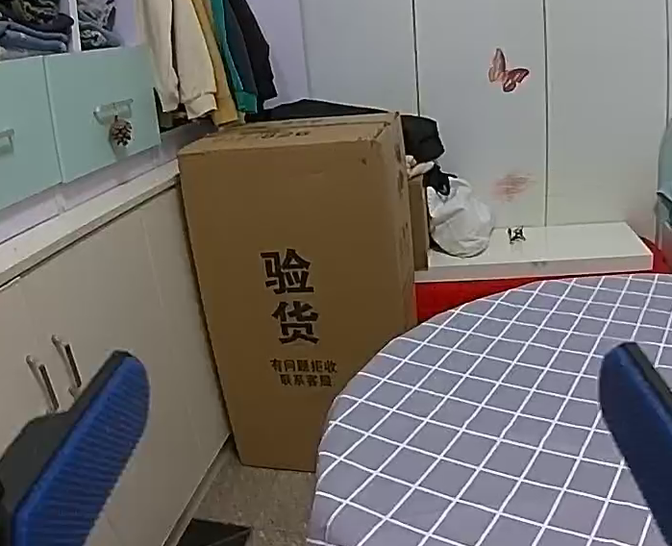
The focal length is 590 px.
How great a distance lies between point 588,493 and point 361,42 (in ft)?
5.272

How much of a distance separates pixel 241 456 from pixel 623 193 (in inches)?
54.95

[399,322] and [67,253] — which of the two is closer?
[67,253]

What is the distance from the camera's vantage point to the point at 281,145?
114.7 cm

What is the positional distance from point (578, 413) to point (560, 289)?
25.0 cm

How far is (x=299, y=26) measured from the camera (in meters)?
1.680

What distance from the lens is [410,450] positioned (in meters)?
0.458

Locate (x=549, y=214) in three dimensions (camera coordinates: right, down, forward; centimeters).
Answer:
(68.6, -17.7, 181.1)

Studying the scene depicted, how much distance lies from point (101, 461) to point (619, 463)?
40.8 cm

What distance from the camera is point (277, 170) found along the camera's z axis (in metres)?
1.167

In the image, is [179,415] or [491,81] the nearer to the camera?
[179,415]

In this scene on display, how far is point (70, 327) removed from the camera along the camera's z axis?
915mm

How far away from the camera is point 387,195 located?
45.92 inches

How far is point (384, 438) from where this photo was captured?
0.474m

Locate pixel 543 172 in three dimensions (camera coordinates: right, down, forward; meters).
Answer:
(0.654, -0.307, 1.762)

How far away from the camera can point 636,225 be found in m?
1.755

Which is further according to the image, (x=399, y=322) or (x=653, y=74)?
(x=653, y=74)

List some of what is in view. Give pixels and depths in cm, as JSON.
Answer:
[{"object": "round counter", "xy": [559, 414], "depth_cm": 46.7}, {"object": "cardboard box", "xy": [298, 279], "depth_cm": 125.8}]
